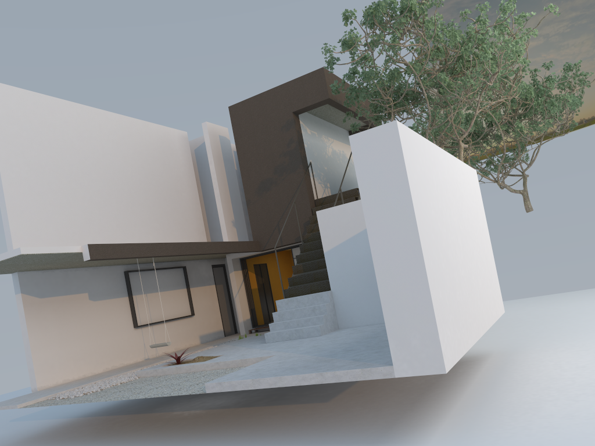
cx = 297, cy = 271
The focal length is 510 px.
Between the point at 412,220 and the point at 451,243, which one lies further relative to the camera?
the point at 451,243

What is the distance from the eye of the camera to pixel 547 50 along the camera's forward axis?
19.5m

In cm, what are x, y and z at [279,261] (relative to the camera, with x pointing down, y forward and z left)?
(-30, 1575, 56)

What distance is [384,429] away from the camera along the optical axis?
546 cm

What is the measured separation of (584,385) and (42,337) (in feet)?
28.8

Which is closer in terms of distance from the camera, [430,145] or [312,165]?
[430,145]

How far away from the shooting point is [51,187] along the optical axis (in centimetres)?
1023

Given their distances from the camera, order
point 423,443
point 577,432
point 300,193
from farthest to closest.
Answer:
1. point 300,193
2. point 423,443
3. point 577,432

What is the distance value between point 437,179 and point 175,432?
15.7ft

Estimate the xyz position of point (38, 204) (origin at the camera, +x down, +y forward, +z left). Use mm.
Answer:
(-1303, 9920, 5006)

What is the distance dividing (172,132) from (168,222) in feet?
8.56

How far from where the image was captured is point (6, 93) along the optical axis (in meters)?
9.75

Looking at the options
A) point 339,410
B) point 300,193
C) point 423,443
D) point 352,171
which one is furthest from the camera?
point 352,171

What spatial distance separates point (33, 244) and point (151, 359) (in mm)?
3503

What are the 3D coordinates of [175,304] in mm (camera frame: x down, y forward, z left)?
(818, 12654, 3003)

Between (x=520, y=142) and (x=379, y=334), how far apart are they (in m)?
10.7

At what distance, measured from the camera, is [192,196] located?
45.9 feet

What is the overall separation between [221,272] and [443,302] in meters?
10.3

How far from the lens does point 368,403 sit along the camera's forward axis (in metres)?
6.70

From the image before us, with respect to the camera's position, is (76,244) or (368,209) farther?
(76,244)

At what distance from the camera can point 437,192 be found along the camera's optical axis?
18.5ft

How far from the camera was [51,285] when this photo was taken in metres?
9.84

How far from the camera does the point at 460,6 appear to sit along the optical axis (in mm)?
21538
